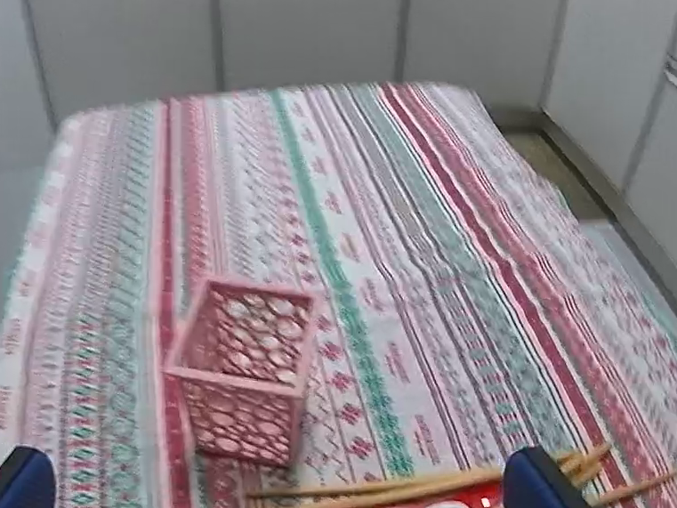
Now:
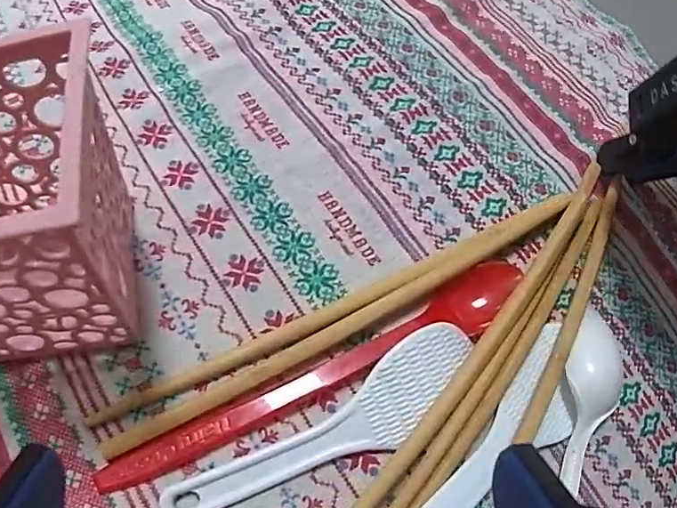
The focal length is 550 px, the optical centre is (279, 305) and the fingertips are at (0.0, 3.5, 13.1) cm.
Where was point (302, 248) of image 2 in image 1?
[397, 444]
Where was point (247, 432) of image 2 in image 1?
out of view
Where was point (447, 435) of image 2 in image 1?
out of view
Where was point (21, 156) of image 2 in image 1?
[271, 349]
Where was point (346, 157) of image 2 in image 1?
[440, 397]
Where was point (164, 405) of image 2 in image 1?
[293, 503]
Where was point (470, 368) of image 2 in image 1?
out of view
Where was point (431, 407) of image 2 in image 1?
out of view
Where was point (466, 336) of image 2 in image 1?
out of view
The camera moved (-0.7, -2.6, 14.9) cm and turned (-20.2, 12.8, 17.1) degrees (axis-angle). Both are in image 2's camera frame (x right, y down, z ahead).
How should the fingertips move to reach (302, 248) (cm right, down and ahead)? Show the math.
Match in image 1: (397, 444)
Lens distortion: too large to triangulate
Depth ≈ 21.2 cm
Right of the camera = (x - centre x) * depth / focal length = (302 - 279) * 21.2 / 550 = 0.9 cm
Down from the camera = (y - centre y) * depth / focal length = (248 - 305) * 21.2 / 550 = -2.2 cm
From the fingertips = (right, down, depth) - fingertips = (0.9, -2.2, 21.2) - (0.0, 3.5, 13.1) = (0.9, -5.7, 8.1) cm
Would the fingertips close on that exact spot? no
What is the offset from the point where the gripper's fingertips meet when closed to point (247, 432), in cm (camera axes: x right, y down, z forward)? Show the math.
Match in image 1: out of view, so can't triangulate
Depth ≈ 18.4 cm
Right of the camera = (x - centre x) * depth / focal length = (247 - 279) * 18.4 / 550 = -1.1 cm
Down from the camera = (y - centre y) * depth / focal length = (432 - 305) * 18.4 / 550 = 4.2 cm
From the fingertips = (right, down, depth) - fingertips = (-1.1, 4.2, 18.4) - (0.0, 3.5, 13.1) = (-1.1, 0.7, 5.3) cm
Would the fingertips close on that exact spot? no
